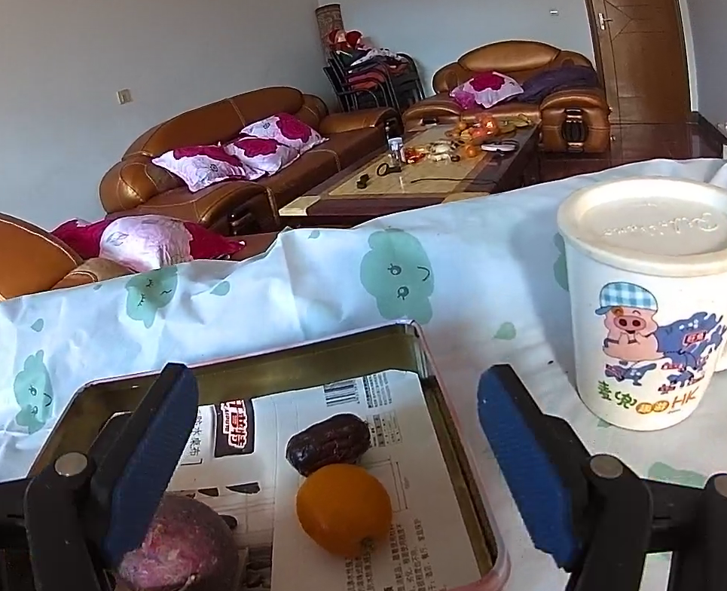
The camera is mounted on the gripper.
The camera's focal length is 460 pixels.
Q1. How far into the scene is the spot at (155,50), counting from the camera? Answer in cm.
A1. 259.5 cm

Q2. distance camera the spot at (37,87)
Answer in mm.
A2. 1922 mm

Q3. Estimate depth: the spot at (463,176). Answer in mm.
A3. 1615 mm

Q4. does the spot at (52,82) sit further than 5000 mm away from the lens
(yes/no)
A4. No

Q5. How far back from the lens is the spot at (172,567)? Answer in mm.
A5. 132 mm

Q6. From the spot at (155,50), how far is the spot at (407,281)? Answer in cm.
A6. 317.6 cm

